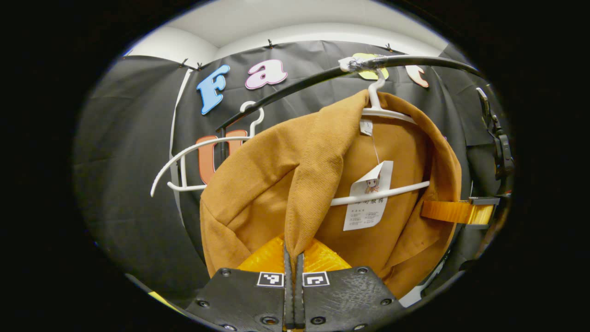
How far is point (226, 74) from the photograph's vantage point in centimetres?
57.0

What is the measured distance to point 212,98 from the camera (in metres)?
0.58

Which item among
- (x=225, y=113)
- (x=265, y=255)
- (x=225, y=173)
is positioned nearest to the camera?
(x=265, y=255)

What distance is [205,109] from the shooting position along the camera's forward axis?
0.60m

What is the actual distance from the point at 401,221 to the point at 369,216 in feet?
0.20

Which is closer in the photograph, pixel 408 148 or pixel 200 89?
pixel 408 148

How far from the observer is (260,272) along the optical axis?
6.2 cm

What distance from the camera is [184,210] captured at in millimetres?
618

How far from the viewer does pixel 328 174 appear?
0.09 m

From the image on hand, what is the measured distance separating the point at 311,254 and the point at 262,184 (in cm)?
7.1

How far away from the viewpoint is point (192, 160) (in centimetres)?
61.7

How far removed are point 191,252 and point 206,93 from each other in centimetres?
98.8

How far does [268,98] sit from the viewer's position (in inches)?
8.22

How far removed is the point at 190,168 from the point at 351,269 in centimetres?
79.5

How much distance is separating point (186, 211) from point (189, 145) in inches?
16.23

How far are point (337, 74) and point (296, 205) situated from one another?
15.9 centimetres

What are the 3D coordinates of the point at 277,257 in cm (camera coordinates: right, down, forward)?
(-1.1, 7.1, 8.7)

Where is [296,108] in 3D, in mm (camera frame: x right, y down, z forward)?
(13, -276, 539)

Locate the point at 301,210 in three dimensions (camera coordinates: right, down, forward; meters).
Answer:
(0.006, 0.030, 0.093)

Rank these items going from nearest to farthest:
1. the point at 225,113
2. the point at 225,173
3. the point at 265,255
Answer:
1. the point at 265,255
2. the point at 225,173
3. the point at 225,113

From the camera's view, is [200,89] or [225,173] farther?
[200,89]

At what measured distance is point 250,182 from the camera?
4.31 inches

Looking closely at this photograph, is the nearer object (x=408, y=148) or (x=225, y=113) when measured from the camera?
(x=408, y=148)
